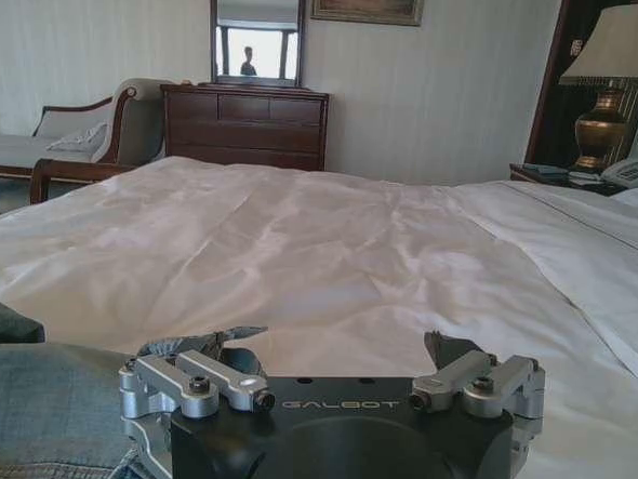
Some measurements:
**Question:** What's the depth to the spot at x=439, y=20, in m? Leave out the unit.
**Answer:** 3.12

**Question:** Need to know how much deeper the spot at x=182, y=15 is than the spot at x=633, y=5. Use m. Leave out the unit.
**Answer:** 1.33

**Question:** Does the spot at x=244, y=77 appear deeper in the image than the spot at x=255, y=212?
**Answer:** yep

**Question:** How far off is the spot at x=255, y=212 from the spot at x=343, y=135, in m? Leave out the unit.
**Answer:** 2.57

**Question:** Give me the range from the camera to the spot at x=343, y=135. Use m. Leave out the unit.
**Answer:** 3.42

**Question:** For this image, determine the depth of the spot at x=444, y=156. Use m. Leave out the unit.
**Answer:** 3.43

